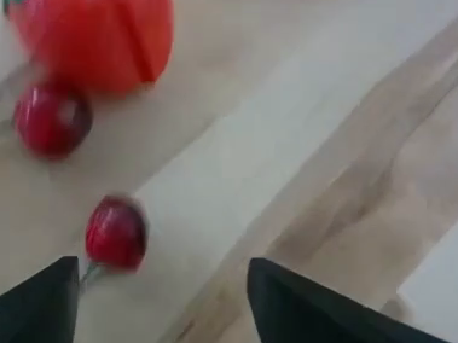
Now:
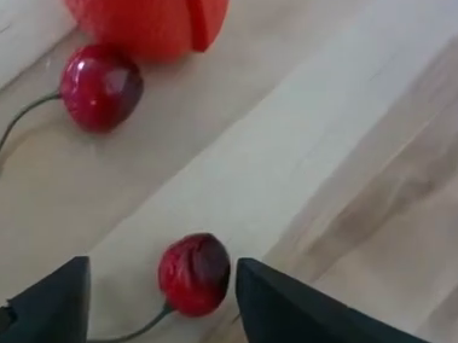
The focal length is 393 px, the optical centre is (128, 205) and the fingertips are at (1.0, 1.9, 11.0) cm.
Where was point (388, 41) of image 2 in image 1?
[326, 76]
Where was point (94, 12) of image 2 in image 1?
[45, 48]
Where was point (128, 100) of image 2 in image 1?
[79, 129]
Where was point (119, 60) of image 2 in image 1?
[69, 93]
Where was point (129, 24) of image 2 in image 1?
[76, 61]
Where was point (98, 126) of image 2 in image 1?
[52, 152]
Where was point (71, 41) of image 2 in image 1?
[25, 75]
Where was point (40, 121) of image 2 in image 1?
out of view
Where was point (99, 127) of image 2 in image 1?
[53, 153]
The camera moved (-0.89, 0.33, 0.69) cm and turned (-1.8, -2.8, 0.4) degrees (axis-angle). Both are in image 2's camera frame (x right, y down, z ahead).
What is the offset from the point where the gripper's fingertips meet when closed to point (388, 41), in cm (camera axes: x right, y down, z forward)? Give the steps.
In image 1: (326, 76)
Lens distortion: small
Corrected for the turn = (326, 76) rotated by (1.8, 2.8, -0.4) degrees = (352, 57)
Shift in x = 352 − 388 = -36 px
Pixels from centre = 352 − 128 = 224 px
Depth = (focal length × move right − pixels from centre × move ahead) / shift = (393 × (-0.89) − 224 × 0.69) / (-36) = (-349.77 − 154.56) / (-36) = -504.33 / (-36) = 14.0 cm
Right of the camera = (x − centre x) × depth / focal length = (388 − 128) × 14.0 / 393 = 9.3 cm
Down from the camera = (y − centre y) × depth / focal length = (41 − 205) × 14.0 / 393 = -5.8 cm
From the fingertips = (right, down, depth) − fingertips = (9.3, -5.8, 14.0) − (1.0, 1.9, 11.0) = (8.3, -7.7, 3.0) cm
Between the fingers? no
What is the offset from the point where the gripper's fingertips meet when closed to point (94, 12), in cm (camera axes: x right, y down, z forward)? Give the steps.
In image 1: (45, 48)
Lens distortion: small
Corrected for the turn = (45, 48) rotated by (1.8, 2.8, -0.4) degrees = (63, 36)
Shift in x = 63 − 94 = -31 px
Pixels from centre = 63 − 128 = -65 px
Depth = (focal length × move right − pixels from centre × move ahead) / shift = (393 × (-0.89) − (-65) × 0.69) / (-31) = (-349.77 − (-44.85)) / (-31) = -304.92 / (-31) = 9.8 cm
Right of the camera = (x − centre x) × depth / focal length = (94 − 128) × 9.8 / 393 = -0.8 cm
Down from the camera = (y − centre y) × depth / focal length = (12 − 205) × 9.8 / 393 = -4.8 cm
From the fingertips = (right, down, depth) − fingertips = (-0.8, -4.8, 9.8) − (1.0, 1.9, 11.0) = (-1.8, -6.7, -1.2) cm
Between the fingers? no
